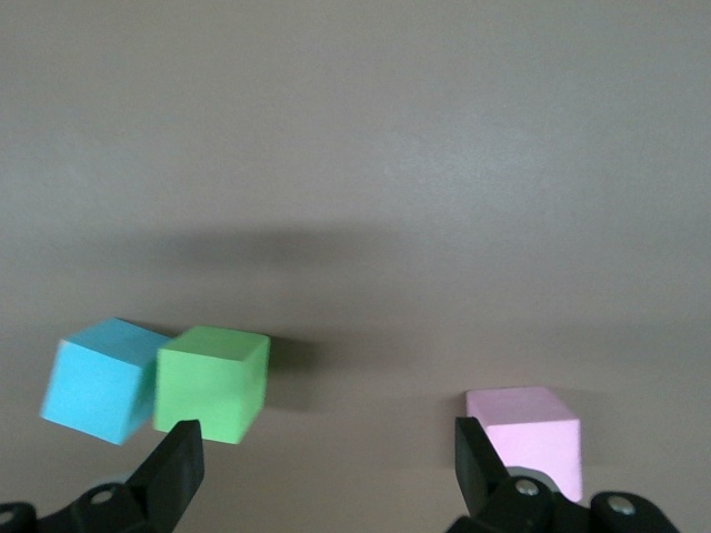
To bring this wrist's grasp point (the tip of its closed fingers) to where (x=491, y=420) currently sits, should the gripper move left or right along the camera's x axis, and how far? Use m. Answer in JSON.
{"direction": "right", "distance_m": 0.104}

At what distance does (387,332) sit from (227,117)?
0.207 m

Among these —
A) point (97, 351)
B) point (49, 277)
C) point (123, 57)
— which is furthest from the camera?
point (49, 277)

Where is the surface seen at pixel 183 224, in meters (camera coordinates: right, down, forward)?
(-0.137, -0.034, 0.337)

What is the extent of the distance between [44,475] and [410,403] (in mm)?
327

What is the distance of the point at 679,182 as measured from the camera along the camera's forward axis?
315 millimetres

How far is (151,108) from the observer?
326mm

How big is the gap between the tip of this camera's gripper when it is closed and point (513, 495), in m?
0.079

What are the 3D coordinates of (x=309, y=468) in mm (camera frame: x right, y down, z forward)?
(-41, 169, 362)

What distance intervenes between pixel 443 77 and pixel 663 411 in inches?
12.37

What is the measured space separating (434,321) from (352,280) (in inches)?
2.85

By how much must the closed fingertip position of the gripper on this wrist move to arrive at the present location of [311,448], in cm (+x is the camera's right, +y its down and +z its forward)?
(-2.8, 9.1, 19.5)

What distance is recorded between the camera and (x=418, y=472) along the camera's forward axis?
0.358 m

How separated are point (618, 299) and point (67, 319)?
44.3 centimetres

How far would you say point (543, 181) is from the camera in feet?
1.049

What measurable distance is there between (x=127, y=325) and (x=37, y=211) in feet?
0.383

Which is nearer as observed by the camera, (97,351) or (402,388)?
(97,351)

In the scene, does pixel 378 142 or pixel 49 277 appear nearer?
pixel 378 142

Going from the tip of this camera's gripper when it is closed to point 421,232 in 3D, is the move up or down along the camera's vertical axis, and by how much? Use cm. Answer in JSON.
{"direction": "up", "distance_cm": 8.7}

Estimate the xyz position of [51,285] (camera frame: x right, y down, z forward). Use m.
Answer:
(-0.251, 0.015, 0.349)

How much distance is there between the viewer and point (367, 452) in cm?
35.8

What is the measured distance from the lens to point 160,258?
1.122ft

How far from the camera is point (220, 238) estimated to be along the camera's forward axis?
33.7 cm

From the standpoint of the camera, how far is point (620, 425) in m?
0.344

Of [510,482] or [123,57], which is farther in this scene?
[123,57]

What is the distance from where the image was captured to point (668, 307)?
0.329 m

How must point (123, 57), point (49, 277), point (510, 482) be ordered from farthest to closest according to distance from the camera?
point (49, 277)
point (123, 57)
point (510, 482)
